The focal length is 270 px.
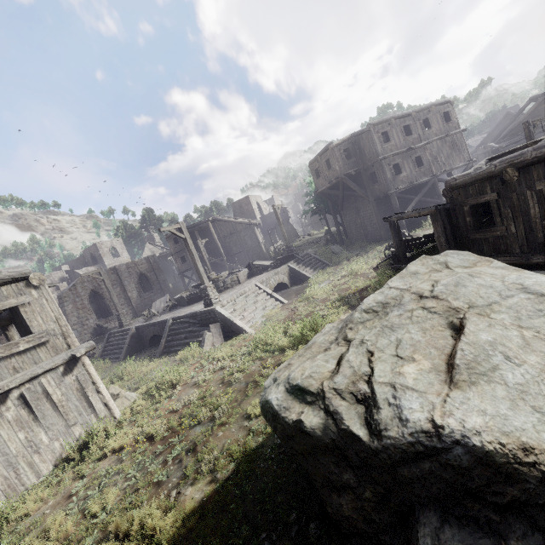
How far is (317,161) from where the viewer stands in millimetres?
26016

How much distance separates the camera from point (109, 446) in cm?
730

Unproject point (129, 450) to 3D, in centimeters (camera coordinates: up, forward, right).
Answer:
(-459, 701, -369)

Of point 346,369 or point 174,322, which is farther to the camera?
point 174,322

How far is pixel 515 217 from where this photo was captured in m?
8.41

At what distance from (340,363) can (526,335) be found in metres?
2.56

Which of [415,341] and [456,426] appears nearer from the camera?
[456,426]

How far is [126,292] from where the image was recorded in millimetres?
36406

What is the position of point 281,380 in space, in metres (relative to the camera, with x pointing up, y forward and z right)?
(-1.57, 3.97, 0.13)

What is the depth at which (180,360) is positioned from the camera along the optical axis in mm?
12844

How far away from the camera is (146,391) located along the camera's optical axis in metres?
10.5

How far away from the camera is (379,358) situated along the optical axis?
3.78 m

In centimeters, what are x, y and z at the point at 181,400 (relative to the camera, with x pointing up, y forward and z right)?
(-398, 845, -281)

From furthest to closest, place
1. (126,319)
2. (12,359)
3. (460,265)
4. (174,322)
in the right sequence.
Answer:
1. (126,319)
2. (174,322)
3. (12,359)
4. (460,265)

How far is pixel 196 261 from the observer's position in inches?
572

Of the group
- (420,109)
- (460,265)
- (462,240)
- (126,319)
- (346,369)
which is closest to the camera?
(346,369)

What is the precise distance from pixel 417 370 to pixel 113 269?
130ft

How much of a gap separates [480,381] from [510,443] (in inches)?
26.2

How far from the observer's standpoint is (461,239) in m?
10.4

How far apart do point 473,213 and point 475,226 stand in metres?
0.46

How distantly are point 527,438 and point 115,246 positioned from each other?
70.2 m

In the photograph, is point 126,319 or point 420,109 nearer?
point 126,319

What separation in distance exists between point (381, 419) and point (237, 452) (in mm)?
3755
